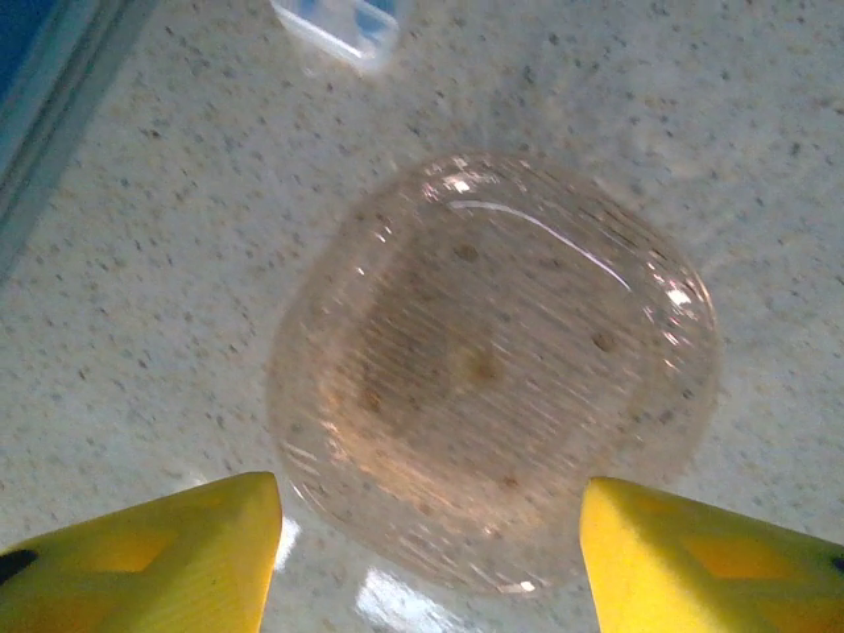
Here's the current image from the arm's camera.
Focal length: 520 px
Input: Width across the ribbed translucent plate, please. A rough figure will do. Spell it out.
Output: fourteen centimetres
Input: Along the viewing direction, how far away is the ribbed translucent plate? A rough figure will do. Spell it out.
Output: nineteen centimetres
